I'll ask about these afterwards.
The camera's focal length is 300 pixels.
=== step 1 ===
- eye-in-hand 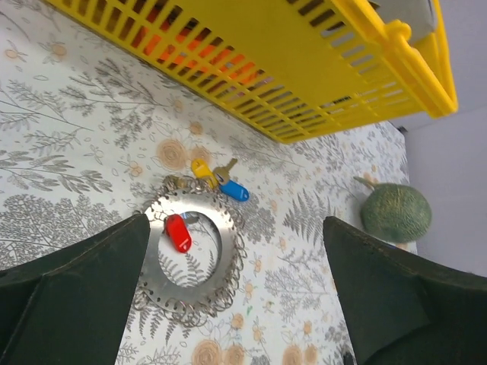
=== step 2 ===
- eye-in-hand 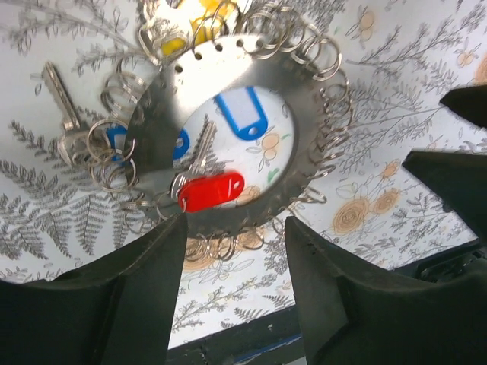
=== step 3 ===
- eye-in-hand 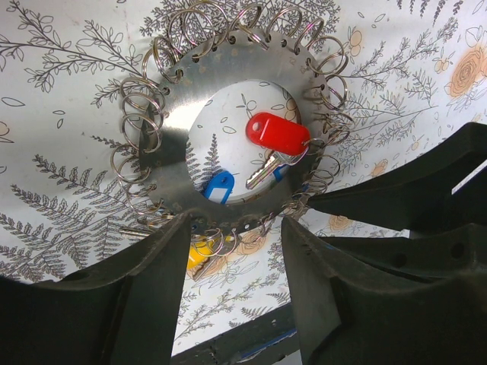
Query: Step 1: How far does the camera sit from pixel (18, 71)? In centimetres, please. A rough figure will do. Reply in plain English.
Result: Pixel (18, 71) sits 27 cm from the camera.
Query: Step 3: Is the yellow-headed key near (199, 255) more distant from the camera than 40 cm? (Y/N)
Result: N
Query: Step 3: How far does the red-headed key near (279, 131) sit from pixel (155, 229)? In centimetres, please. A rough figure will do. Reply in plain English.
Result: Pixel (155, 229) and the red-headed key near (279, 131) sit about 11 cm from each other.
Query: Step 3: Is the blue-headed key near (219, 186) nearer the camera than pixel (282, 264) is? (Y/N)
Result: Y
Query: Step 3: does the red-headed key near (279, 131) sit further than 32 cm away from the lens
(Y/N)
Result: N
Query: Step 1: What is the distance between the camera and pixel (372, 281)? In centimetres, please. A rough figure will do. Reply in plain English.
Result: Pixel (372, 281) appears at a camera distance of 10 cm.
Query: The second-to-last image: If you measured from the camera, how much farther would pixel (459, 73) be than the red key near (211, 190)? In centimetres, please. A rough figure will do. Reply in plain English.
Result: Seen from the camera, pixel (459, 73) lies further off than the red key near (211, 190) by about 4 cm.
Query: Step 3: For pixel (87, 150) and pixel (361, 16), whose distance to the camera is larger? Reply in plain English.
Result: Depth comparison of pixel (87, 150) and pixel (361, 16): the farther is pixel (361, 16).
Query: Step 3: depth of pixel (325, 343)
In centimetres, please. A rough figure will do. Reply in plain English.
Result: The distance between the lens and pixel (325, 343) is 7 cm.
